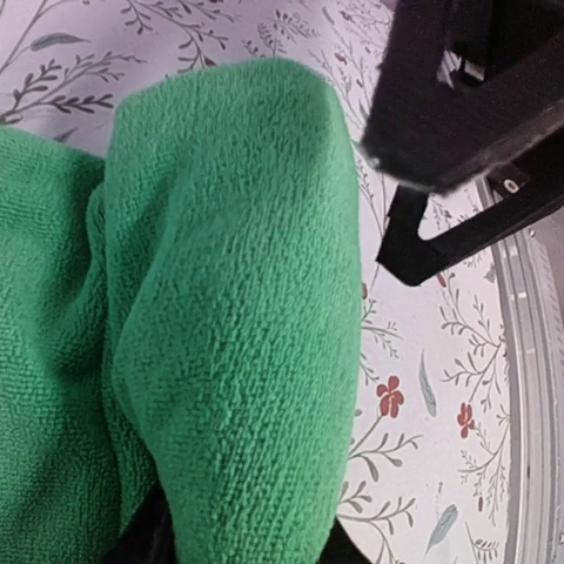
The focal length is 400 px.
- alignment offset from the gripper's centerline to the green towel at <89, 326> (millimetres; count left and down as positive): 38, -33
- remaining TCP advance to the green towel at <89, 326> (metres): 0.021
